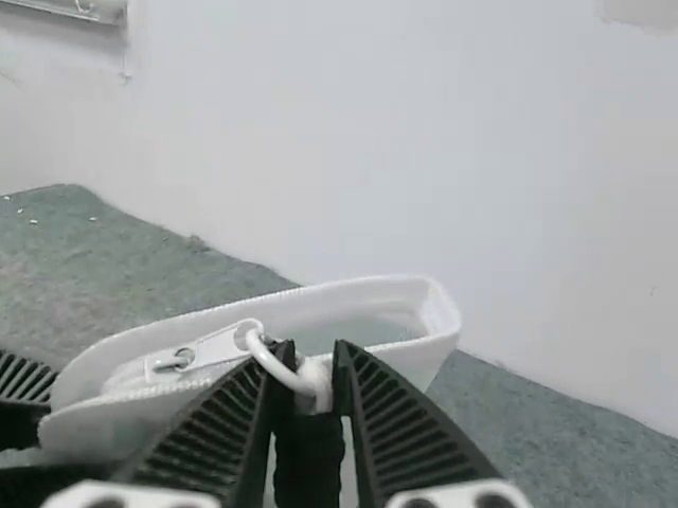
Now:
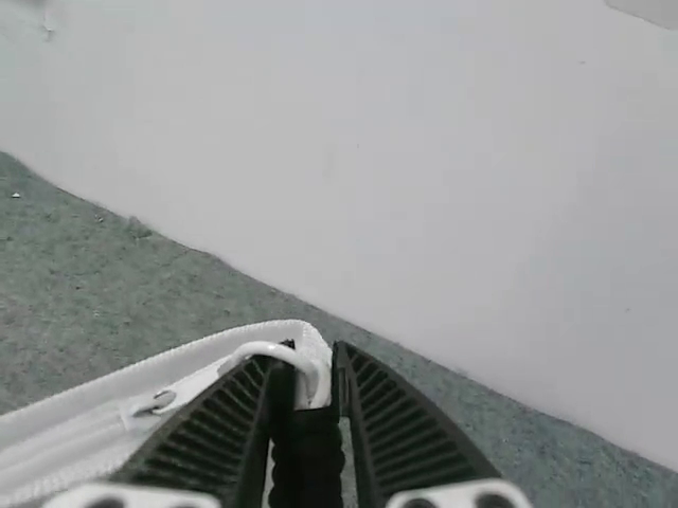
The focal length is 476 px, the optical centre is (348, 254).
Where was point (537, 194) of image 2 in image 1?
[559, 185]
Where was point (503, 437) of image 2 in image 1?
[543, 418]
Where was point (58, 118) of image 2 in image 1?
[133, 150]
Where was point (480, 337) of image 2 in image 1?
[515, 327]
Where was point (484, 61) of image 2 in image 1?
[504, 73]
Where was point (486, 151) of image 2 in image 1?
[510, 151]
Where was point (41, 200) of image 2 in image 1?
[114, 223]
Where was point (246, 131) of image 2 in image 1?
[296, 150]
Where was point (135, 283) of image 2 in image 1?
[198, 286]
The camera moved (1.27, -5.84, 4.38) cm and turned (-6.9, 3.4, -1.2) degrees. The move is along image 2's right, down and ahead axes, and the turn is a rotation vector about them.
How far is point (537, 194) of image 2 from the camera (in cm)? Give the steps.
Same point in image 1: (559, 185)
Lens distortion: small
With the camera's turn undone = (559, 185) rotated by (6.9, -3.4, 1.2) degrees = (533, 132)
Shift in y = 132 - 194 = -62 px
Pixels from centre = 132 - 254 = -122 px
Depth = (focal length * move down - pixels from centre * move ahead) / shift = (476 * (-5.84) - (-122) * 4.38) / (-62) = (-2779.84 - (-534.36)) / (-62) = -2245.48 / (-62) = 36.2 cm
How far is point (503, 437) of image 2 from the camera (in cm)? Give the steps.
Same point in image 1: (543, 418)
Lens distortion: small
With the camera's turn undone = (543, 418) rotated by (6.9, -3.4, 1.2) degrees = (502, 357)
Shift in y = 357 - 437 = -80 px
Pixels from centre = 357 - 254 = 103 px
Depth = (focal length * move down - pixels from centre * move ahead) / shift = (476 * (-5.84) - 103 * 4.38) / (-80) = (-2779.84 - 451.14) / (-80) = -3230.98 / (-80) = 40.4 cm
